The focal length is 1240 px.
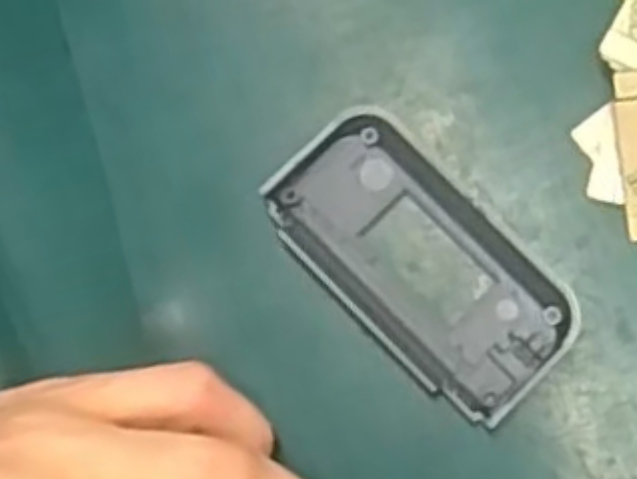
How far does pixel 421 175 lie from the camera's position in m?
0.293

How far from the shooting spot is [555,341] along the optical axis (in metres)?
0.279

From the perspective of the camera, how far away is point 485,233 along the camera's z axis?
0.938 feet

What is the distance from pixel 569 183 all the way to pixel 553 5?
4.5 cm

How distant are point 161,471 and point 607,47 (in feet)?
0.444

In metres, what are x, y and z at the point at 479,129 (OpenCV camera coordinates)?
(0.038, -0.026, 0.295)

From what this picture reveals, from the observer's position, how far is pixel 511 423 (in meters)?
0.283

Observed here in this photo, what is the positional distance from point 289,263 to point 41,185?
64mm

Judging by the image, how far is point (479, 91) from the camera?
0.972 feet

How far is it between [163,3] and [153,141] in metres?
0.035

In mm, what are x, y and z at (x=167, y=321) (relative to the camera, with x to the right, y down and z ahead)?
(-35, 19, 300)

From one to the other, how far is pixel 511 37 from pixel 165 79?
8.5 cm

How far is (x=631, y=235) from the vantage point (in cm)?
28.5

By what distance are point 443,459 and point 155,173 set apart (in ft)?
0.317

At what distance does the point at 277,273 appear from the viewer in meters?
0.296

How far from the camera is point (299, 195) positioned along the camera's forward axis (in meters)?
0.295

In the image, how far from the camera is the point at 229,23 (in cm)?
30.8

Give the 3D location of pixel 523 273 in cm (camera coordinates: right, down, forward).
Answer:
(4.7, 0.8, 28.4)
